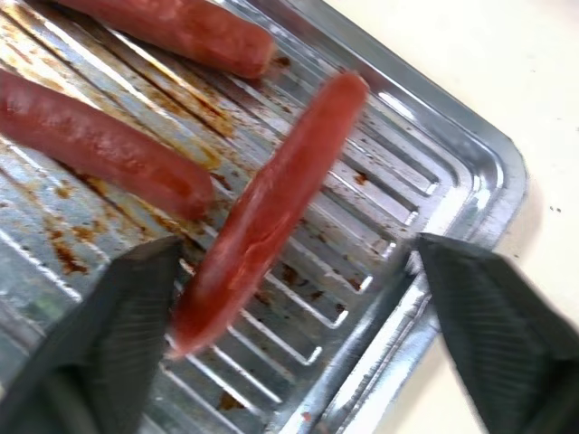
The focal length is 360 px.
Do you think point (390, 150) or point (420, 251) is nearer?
point (420, 251)

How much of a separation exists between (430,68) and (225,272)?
107mm

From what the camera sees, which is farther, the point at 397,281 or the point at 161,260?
the point at 397,281

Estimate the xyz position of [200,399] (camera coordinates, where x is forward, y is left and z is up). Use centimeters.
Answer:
(10.1, 2.4, -5.2)

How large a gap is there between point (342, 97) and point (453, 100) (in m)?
0.05

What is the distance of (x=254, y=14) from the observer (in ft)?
0.43

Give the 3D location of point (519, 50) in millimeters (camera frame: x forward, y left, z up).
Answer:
(138, -93, 66)

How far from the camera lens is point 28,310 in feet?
0.34

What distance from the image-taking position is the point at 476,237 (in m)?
0.11

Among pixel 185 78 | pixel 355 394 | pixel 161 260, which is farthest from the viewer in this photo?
pixel 185 78

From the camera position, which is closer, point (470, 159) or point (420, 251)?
point (420, 251)

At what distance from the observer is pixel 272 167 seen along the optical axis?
99mm

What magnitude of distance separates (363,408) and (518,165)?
0.09 metres

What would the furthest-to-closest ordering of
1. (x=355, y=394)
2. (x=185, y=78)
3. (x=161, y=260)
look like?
1. (x=185, y=78)
2. (x=355, y=394)
3. (x=161, y=260)

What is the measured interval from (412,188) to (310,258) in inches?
1.68

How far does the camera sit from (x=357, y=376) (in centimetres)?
10.3

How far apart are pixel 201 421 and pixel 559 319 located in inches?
3.56

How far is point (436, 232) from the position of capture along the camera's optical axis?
116mm

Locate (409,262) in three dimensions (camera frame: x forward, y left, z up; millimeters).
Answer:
(113, -40, -14)

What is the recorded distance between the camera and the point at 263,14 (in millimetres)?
131

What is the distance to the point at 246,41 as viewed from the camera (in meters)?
0.12

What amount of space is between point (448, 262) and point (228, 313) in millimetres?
56

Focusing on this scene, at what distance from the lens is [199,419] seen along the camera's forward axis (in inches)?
3.92
